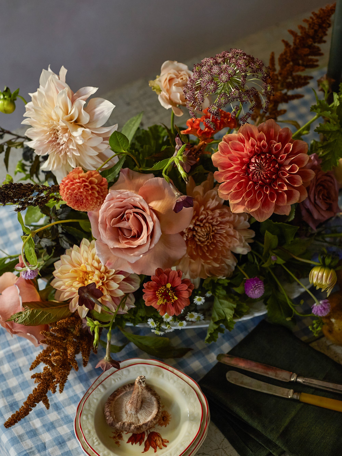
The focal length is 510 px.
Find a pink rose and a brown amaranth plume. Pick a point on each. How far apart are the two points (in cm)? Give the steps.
Pink rose: at (139, 225), depth ≈ 48.6 cm
Brown amaranth plume: at (295, 64), depth ≈ 67.2 cm
Gap in the image plane ≈ 28.9 cm
Depth gap = 67.2 − 48.6 = 18.6 cm
Distance = √(gap in the image plane² + depth gap²) = √(28.9² + 18.6²) = 34.4 cm
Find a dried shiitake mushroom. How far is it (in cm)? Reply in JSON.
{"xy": [133, 407], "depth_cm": 54.3}
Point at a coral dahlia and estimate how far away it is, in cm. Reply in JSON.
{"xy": [213, 234], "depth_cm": 54.7}
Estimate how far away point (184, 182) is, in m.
0.560
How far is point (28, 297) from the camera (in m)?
0.575
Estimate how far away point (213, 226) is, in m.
0.546
